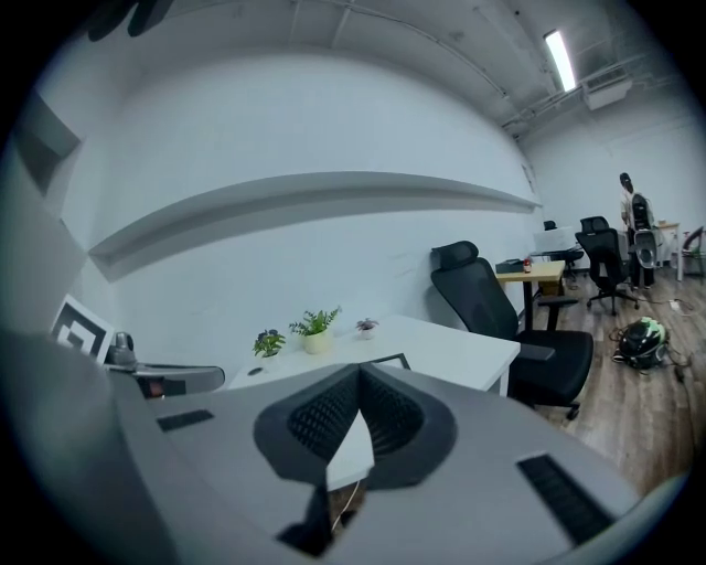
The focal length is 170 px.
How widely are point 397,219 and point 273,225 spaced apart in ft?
2.244

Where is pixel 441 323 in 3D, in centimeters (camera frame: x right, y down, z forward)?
(57.0, 29.1, 102.8)

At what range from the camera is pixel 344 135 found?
0.683m

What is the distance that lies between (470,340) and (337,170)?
824 millimetres

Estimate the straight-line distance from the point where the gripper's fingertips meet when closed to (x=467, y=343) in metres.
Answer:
0.467

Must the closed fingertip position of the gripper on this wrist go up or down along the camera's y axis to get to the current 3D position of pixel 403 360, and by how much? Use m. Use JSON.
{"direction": "down", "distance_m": 0.165}

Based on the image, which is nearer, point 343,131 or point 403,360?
point 403,360

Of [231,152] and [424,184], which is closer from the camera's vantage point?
[231,152]

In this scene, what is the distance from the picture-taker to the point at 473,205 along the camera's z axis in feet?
4.151

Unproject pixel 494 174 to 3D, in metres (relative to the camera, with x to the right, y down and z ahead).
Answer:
(1.427, -1.095, 1.252)

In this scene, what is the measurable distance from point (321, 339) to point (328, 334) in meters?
0.038

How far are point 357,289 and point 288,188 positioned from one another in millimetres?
587

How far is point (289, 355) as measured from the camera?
65.0 centimetres

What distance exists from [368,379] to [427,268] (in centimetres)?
101.9

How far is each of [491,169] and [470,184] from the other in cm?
67.3

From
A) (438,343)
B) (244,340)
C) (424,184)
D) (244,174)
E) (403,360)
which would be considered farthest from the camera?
(424,184)

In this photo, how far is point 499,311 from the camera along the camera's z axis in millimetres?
811

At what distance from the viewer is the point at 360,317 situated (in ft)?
2.727

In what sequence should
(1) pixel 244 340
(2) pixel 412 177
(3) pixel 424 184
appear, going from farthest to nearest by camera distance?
(3) pixel 424 184, (2) pixel 412 177, (1) pixel 244 340

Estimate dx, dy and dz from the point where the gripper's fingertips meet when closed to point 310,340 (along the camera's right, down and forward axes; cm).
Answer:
(-17.7, 18.6, 52.1)

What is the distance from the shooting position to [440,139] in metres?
0.961

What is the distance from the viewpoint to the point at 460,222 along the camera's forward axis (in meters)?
1.162

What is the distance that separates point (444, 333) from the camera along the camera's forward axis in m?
0.521

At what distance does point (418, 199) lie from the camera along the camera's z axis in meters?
1.014

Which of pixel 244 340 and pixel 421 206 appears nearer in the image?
pixel 244 340

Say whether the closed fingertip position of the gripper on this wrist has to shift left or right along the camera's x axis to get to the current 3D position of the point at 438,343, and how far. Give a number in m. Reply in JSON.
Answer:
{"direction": "right", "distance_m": 0.261}

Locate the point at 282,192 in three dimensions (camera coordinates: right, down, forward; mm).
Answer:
(-346, -412, 689)
